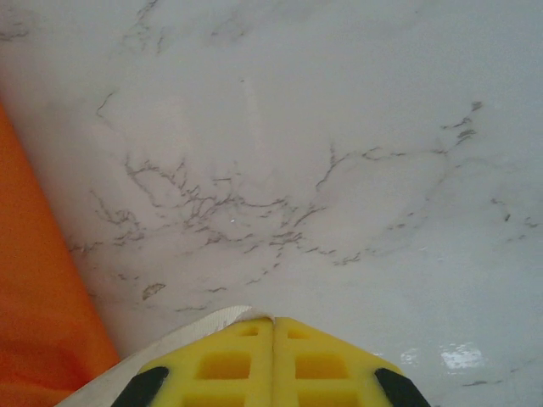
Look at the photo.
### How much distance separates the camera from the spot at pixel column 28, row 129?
Around 16.2 cm.

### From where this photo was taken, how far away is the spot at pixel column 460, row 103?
Around 12.1 cm.

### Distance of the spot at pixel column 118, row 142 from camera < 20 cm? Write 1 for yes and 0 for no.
1

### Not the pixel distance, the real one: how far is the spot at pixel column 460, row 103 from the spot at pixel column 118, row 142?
Around 14.3 cm.

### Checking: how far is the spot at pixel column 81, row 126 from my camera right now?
Around 15.6 cm.

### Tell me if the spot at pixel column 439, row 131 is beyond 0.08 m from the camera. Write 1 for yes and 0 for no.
1

